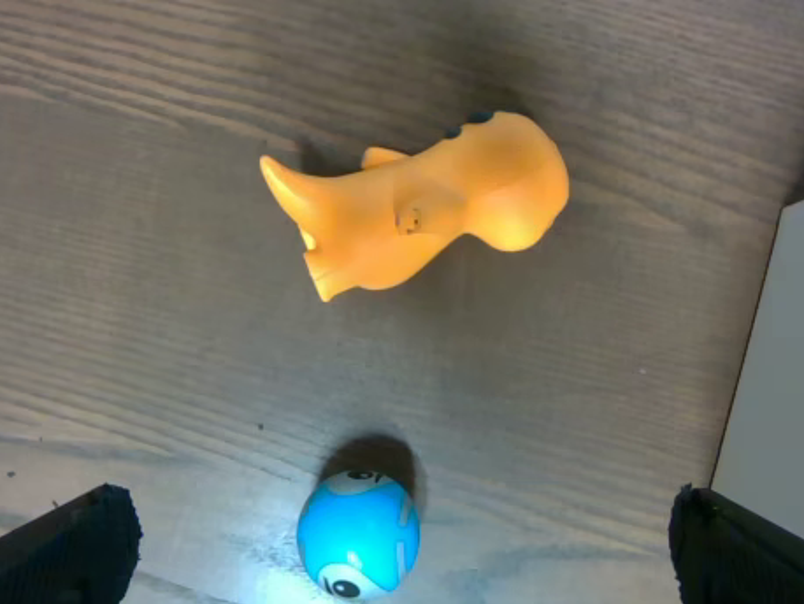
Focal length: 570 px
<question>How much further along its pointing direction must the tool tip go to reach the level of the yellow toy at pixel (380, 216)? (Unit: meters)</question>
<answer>about 0.184 m</answer>
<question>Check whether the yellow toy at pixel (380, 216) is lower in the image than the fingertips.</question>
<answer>no</answer>
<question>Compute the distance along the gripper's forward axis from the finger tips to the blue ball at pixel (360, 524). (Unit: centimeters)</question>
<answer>about 11.6 cm</answer>
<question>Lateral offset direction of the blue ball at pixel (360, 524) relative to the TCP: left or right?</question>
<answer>left</answer>
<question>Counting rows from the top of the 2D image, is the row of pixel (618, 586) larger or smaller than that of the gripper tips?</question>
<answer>larger</answer>
